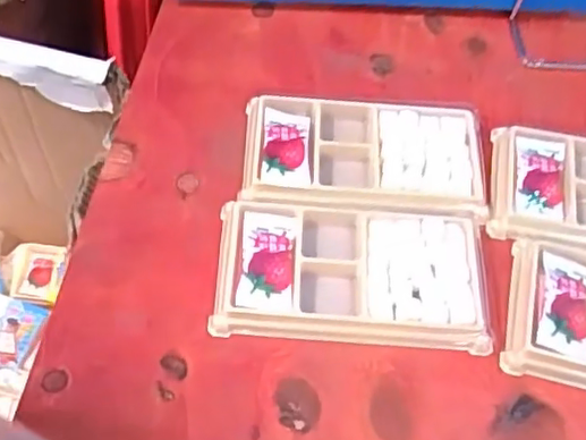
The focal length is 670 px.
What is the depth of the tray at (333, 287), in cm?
34.7
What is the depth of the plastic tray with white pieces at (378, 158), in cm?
38.2
